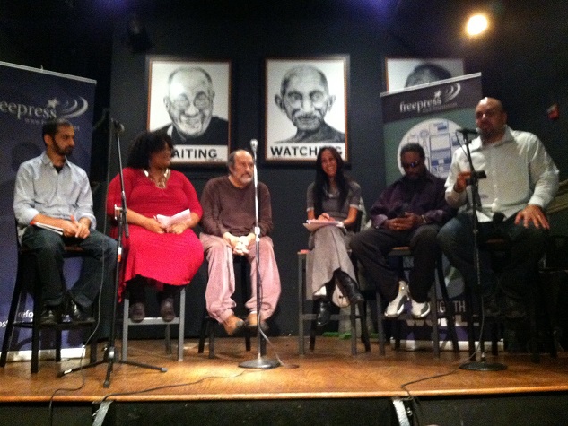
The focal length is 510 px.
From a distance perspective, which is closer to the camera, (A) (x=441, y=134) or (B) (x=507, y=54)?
(A) (x=441, y=134)

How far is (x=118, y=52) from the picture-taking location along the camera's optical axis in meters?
5.09

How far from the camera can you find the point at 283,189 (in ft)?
16.4

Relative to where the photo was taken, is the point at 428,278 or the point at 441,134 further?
the point at 441,134

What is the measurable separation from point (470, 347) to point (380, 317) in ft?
1.94

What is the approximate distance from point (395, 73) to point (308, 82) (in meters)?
0.89

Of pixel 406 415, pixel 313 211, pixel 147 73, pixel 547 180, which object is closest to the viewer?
pixel 406 415

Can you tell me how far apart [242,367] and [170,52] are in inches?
138

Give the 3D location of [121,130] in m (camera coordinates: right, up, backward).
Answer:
(-0.84, 0.43, -2.65)

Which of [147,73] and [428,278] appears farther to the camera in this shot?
[147,73]

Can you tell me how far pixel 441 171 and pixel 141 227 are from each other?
2.46m

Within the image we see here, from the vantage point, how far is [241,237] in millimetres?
3549

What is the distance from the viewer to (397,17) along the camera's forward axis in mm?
5236

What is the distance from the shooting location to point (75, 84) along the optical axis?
3.63 meters

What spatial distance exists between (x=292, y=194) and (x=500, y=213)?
2.27 metres

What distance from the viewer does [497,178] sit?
3.42 meters

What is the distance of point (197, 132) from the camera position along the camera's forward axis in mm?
4994

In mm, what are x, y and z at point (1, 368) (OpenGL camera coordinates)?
(-1630, -895, -2962)

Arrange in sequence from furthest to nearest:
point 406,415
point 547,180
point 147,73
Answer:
point 147,73
point 547,180
point 406,415

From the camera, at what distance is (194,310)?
4.75 metres

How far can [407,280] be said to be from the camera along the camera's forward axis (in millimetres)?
3920

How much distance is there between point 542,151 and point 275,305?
6.59 feet

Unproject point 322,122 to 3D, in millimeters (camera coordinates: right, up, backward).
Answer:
(380, 892, -5050)
